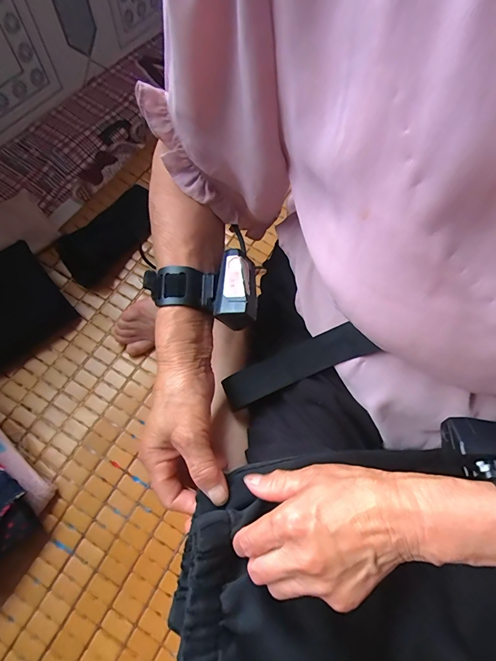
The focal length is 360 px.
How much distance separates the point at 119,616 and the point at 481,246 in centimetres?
49.5

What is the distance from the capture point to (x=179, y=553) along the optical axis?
1.395 feet

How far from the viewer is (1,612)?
1.308ft

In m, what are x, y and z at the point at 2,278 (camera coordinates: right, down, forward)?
(-0.370, -0.078, 0.542)

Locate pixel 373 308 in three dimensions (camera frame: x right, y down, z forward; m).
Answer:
(0.074, -0.013, 0.213)

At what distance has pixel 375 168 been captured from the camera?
0.533 feet

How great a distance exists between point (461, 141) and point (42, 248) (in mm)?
591

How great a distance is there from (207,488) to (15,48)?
0.680 meters

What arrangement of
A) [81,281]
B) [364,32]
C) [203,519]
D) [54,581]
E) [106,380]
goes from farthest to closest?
[81,281] > [106,380] > [54,581] > [203,519] > [364,32]

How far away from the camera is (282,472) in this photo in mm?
273

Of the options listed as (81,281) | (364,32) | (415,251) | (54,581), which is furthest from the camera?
(81,281)

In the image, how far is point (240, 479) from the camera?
290 millimetres

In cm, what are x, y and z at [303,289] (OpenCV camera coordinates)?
(5.3, -3.9, 34.3)

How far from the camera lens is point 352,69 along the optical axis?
0.150 m

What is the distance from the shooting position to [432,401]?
29.2cm

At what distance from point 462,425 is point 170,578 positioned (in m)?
0.363

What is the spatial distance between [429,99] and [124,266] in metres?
0.525

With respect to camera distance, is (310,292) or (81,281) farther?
(81,281)

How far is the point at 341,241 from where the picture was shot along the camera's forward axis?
20.8 cm

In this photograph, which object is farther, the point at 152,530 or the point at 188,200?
the point at 152,530

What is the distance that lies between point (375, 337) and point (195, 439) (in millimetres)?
152

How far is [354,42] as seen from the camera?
0.469 feet
